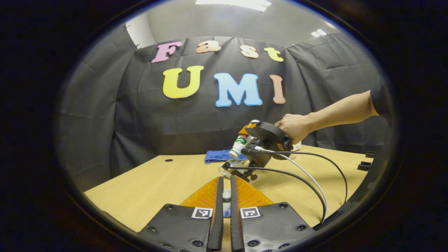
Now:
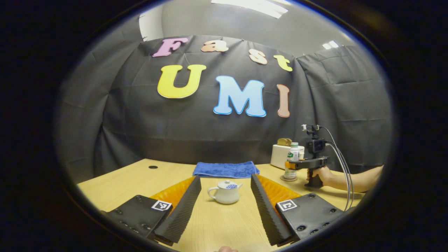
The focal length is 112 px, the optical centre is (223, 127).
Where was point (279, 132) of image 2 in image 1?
[277, 117]
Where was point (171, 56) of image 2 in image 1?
[170, 61]
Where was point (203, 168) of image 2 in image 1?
[213, 154]
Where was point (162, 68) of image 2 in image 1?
[164, 73]
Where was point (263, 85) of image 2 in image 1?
[257, 77]
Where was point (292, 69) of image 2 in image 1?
[283, 59]
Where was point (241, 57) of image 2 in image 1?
[233, 54]
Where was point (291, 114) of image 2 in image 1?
[287, 100]
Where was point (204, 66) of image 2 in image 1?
[202, 66]
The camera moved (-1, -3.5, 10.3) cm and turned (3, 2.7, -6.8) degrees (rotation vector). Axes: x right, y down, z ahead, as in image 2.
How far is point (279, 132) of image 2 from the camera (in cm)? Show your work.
Same point in image 1: (277, 117)
Lens distortion: too large to triangulate
Depth ≈ 79.0 cm
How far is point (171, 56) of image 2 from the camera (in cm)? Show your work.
Same point in image 1: (170, 61)
Lens distortion: too large to triangulate
Depth ≈ 70.8 cm
